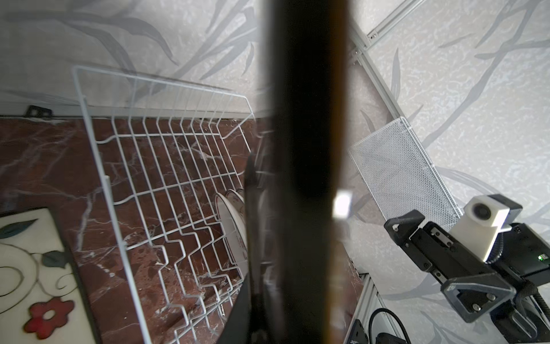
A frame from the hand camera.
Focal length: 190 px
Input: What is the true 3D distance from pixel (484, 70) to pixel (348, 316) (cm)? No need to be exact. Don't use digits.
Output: seventy-eight centimetres
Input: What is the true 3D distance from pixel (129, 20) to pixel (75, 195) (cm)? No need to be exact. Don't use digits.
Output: twenty-seven centimetres
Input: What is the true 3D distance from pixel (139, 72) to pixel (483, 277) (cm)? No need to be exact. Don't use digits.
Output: sixty-two centimetres
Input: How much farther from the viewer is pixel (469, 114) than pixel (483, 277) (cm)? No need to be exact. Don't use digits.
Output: thirty-two centimetres
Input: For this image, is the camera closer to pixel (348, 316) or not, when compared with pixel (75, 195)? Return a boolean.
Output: false
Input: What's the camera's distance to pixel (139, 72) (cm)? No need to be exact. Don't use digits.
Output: thirty-eight centimetres
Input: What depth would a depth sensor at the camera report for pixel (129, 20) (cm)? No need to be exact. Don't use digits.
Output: thirty centimetres
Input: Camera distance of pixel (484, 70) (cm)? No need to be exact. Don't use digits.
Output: fifty-three centimetres
